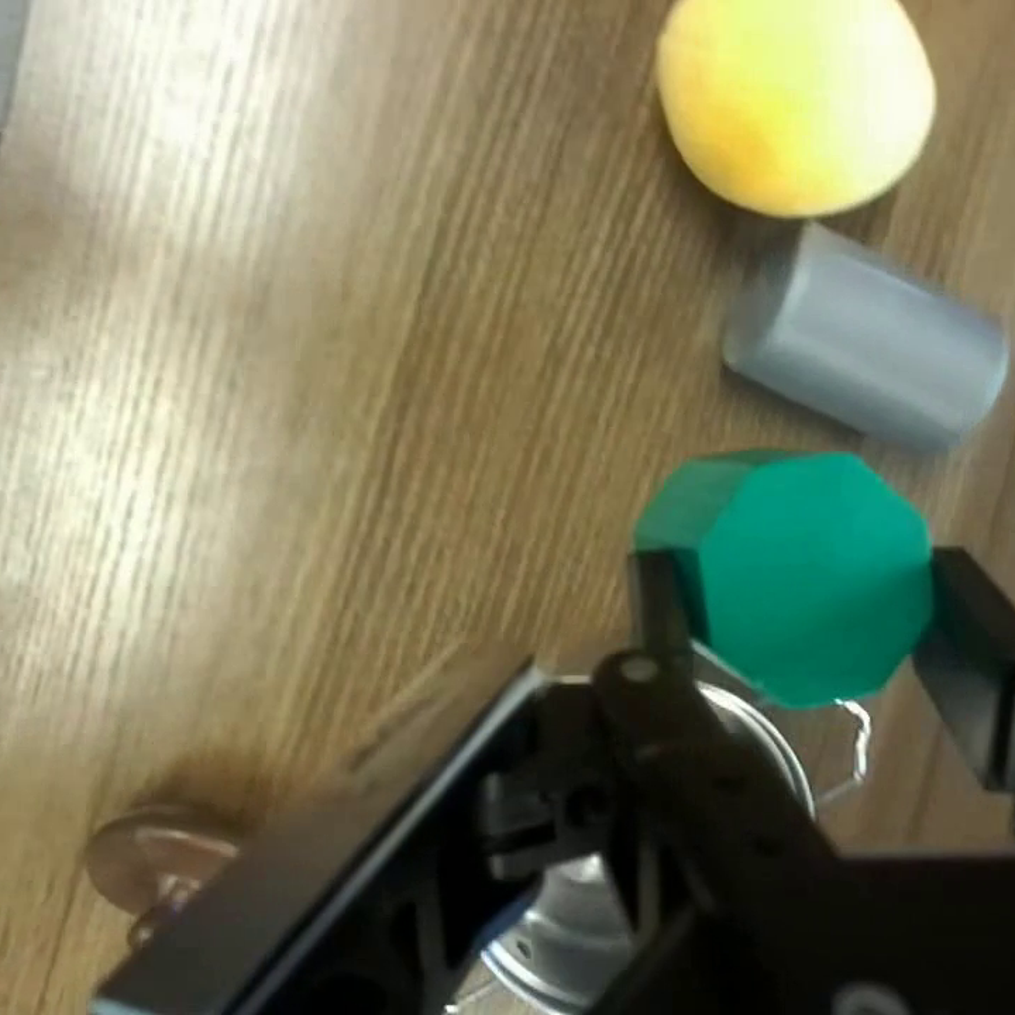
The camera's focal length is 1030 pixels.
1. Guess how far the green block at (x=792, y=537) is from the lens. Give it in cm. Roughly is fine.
16 centimeters
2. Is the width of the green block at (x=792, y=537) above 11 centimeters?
no
